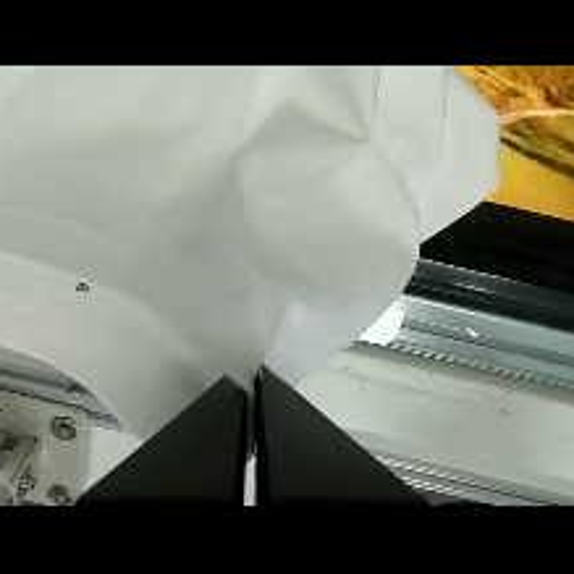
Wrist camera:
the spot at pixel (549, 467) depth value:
41 centimetres
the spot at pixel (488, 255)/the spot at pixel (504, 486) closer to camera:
The spot at pixel (488, 255)
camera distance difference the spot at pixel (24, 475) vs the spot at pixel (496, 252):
8 centimetres
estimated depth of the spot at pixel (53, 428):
43 centimetres
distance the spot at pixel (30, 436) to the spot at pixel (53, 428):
2 centimetres
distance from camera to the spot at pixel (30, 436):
43 centimetres
